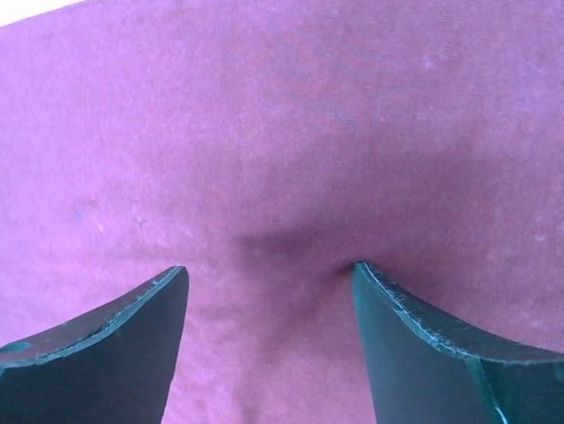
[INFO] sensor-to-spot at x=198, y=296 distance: 18.4 centimetres
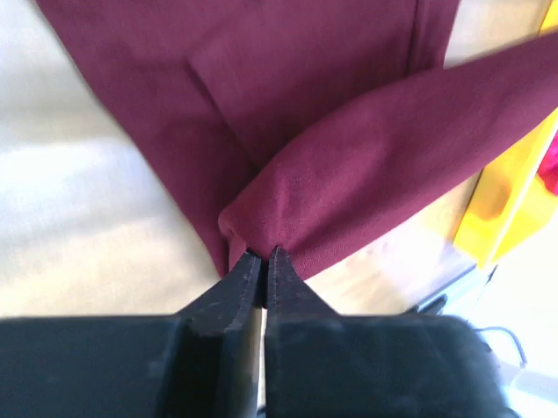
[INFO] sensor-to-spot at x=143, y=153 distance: 18.9 centimetres
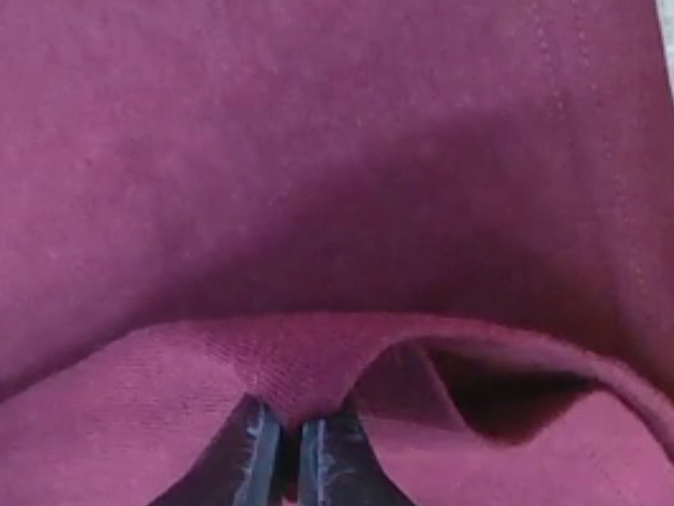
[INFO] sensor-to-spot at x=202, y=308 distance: 22.6 centimetres
